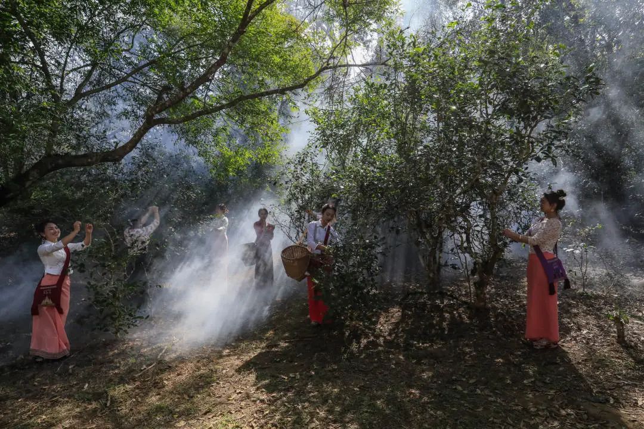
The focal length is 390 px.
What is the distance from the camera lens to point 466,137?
14.1 feet

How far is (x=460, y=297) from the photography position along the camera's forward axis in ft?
20.7

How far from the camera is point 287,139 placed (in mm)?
17219

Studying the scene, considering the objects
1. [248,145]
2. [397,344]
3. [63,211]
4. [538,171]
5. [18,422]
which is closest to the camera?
[18,422]

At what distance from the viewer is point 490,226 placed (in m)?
5.02

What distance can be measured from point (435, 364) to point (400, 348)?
1.71ft

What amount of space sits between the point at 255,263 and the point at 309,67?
13.8 ft

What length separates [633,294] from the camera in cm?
611

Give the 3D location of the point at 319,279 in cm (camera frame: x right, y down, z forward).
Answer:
(-2, 75, 450)

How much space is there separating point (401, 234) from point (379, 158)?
5.40 meters

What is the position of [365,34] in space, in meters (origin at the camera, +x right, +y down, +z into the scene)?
(0.74, -3.11, 6.70)

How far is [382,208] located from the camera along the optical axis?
5078 millimetres

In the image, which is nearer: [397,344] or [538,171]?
[397,344]

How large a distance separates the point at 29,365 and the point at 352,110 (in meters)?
5.76

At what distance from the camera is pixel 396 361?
13.4ft

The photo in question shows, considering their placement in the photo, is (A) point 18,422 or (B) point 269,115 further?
(B) point 269,115

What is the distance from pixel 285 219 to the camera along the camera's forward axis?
1212 cm

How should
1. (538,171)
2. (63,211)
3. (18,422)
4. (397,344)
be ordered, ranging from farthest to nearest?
(538,171) → (63,211) → (397,344) → (18,422)

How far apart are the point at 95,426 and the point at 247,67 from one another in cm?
651

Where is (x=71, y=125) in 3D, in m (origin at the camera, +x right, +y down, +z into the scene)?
(-3.66, -1.30, 5.69)

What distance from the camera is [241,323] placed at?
5.96 meters

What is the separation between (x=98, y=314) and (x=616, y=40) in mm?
13004

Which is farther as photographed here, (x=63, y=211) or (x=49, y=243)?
(x=63, y=211)
